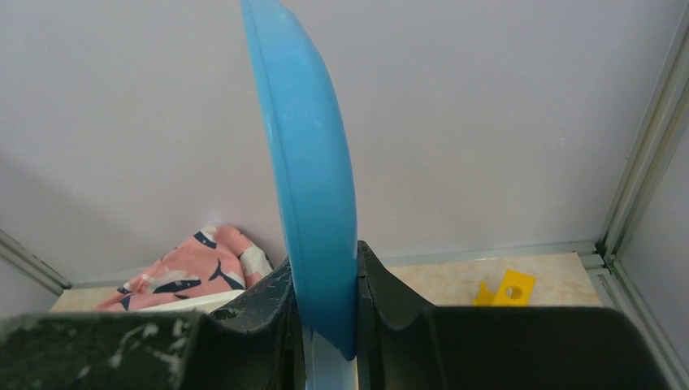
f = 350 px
### Find the depth of the point at column 515, row 188. Give it in m. Format: JSON
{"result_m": 0.563}

### Say whether the point at column 333, row 22 is located less than 0.24 metres from the camera that shot this. Format: JSON
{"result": false}

### Length of the straight line joining the point at column 333, row 22 and the point at column 515, row 188 in m? Format: JSON
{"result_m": 0.377}

### Tell me the distance from the camera to the point at column 327, row 112. Give it in m. Format: JSON
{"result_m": 0.088}

### How far does the point at column 153, row 185 lie from the point of view of this shot in m? Format: JSON
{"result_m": 0.623}

### I want to know how far the point at column 153, row 185 is from the point at column 327, row 112. Give it in m. Format: JSON
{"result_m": 0.632}

